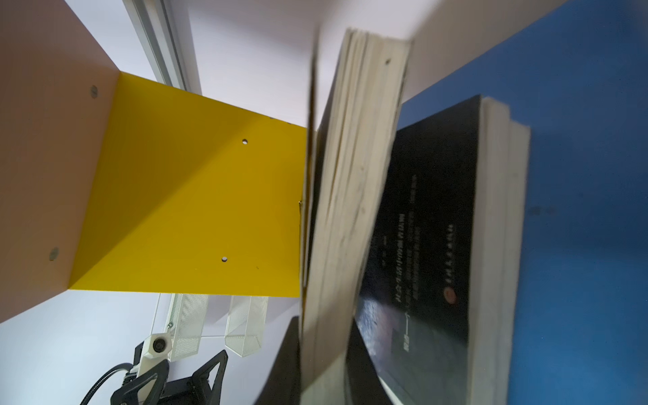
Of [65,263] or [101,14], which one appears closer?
[65,263]

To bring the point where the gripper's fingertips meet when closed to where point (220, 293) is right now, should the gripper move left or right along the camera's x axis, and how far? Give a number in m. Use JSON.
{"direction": "left", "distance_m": 0.107}

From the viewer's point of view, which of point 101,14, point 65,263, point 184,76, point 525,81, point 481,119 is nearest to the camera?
point 481,119

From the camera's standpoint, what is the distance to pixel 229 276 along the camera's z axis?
0.252 metres

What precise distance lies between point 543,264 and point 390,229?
0.070 metres

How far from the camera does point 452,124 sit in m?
0.109

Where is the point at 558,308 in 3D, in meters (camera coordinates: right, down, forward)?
(0.097, 0.043, 0.093)

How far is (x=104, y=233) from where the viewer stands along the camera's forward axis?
0.707ft

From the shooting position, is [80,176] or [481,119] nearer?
[481,119]

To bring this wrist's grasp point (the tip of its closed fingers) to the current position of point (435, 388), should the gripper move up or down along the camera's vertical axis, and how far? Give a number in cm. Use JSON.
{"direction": "down", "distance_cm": 3.2}

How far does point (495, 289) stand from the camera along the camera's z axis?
0.096 metres

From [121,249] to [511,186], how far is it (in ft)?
1.004

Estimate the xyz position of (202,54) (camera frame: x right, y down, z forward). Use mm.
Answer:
(-157, -176, 302)

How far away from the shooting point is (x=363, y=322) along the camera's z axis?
0.163 m

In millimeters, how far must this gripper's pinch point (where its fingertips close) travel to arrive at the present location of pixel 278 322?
802

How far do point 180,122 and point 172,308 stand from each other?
24.78 inches

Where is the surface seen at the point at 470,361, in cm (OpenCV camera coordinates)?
(6.0, 6.2, 9.1)

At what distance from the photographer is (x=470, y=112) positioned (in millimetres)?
101

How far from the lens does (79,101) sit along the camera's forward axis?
18.2 centimetres

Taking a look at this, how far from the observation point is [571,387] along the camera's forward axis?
86 mm

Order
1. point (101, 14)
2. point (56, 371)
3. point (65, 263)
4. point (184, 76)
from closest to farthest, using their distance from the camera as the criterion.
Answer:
point (65, 263) < point (101, 14) < point (184, 76) < point (56, 371)

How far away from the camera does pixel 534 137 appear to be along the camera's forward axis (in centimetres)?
10.9

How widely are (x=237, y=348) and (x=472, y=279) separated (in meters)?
0.725

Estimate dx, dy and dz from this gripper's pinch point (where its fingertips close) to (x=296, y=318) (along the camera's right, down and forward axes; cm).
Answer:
(-0.8, -0.5, -0.4)

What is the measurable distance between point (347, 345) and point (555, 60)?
150mm

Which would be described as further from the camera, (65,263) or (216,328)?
(216,328)

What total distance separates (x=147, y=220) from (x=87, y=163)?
0.066 meters
